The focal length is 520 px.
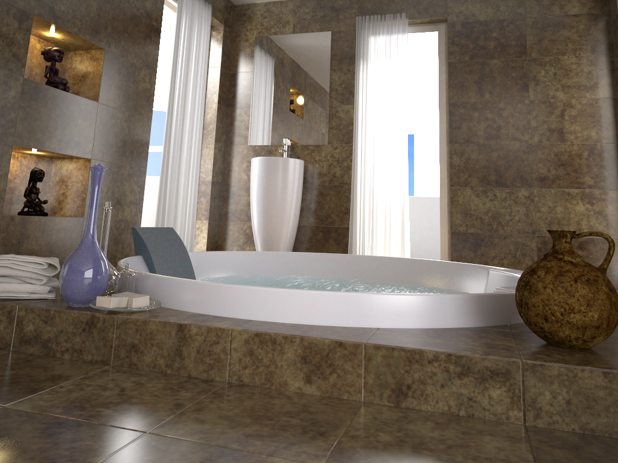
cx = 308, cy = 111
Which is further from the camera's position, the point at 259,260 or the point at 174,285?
the point at 259,260

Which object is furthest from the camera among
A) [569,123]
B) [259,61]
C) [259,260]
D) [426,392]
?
[259,61]

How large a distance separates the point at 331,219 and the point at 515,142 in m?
1.65

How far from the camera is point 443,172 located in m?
4.42

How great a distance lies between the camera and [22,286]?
157 centimetres

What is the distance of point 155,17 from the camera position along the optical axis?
12.9 feet

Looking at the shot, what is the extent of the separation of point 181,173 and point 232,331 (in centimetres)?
298

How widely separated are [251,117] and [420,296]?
366 centimetres

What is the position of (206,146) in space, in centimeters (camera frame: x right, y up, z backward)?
(-94, -32, -479)

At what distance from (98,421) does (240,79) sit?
418 cm

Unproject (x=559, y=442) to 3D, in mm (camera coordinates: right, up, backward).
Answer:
(473, -624, -984)

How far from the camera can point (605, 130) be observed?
4029 millimetres

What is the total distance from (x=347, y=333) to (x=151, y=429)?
0.50 metres

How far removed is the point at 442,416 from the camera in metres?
1.09

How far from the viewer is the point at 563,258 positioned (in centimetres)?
125

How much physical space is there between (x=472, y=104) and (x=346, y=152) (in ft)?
3.75

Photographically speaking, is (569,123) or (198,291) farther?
(569,123)

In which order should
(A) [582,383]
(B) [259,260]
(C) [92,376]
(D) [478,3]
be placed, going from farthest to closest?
(D) [478,3], (B) [259,260], (C) [92,376], (A) [582,383]

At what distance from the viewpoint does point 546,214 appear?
4028mm

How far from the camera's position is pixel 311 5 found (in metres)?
5.01

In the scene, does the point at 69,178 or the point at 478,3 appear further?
the point at 478,3

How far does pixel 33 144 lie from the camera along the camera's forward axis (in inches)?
110

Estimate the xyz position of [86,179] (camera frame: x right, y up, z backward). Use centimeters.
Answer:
(-137, -42, -320)
